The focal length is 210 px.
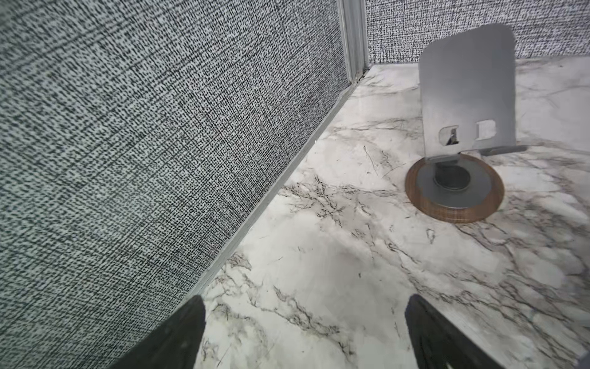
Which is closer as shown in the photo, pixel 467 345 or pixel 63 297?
pixel 467 345

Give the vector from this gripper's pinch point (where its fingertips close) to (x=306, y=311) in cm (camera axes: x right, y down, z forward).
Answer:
(0.4, 6.6, 11.7)

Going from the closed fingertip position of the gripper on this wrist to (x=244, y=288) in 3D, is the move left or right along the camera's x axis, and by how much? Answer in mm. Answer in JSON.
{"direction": "left", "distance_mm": 70}

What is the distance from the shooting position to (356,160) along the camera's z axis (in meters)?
0.312

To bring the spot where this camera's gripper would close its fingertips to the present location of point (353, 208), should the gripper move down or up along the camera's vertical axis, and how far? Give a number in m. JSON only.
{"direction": "up", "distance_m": 0.027}

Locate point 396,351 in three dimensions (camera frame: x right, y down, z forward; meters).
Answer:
(0.077, 0.127, 0.172)

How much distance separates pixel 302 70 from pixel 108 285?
16.85 inches

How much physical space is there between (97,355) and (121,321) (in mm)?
37

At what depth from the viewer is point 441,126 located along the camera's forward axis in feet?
0.610

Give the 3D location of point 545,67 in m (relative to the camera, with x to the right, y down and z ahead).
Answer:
(0.360, -0.170, 0.308)

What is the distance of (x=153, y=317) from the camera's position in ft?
0.956

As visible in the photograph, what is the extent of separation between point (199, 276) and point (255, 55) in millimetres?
339

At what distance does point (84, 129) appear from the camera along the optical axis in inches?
7.79

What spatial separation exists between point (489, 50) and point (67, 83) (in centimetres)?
35.9

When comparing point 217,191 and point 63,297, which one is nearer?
point 63,297

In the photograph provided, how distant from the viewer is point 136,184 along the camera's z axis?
9.50 inches

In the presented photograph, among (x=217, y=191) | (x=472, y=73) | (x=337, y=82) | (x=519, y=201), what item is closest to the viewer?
(x=472, y=73)

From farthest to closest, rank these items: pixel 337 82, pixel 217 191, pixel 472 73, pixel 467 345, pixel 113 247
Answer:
pixel 337 82 > pixel 217 191 > pixel 113 247 > pixel 472 73 > pixel 467 345

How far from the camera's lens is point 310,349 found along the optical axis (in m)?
0.192

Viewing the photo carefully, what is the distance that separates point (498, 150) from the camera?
0.172 meters

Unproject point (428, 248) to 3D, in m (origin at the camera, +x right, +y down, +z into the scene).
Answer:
(0.127, 0.057, 0.211)

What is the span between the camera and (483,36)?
6.52 inches

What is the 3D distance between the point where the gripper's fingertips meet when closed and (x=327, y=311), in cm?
13.0

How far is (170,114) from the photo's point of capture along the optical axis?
0.820ft

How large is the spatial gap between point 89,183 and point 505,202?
0.428 m

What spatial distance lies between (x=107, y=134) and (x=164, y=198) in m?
0.088

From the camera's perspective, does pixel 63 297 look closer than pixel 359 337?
No
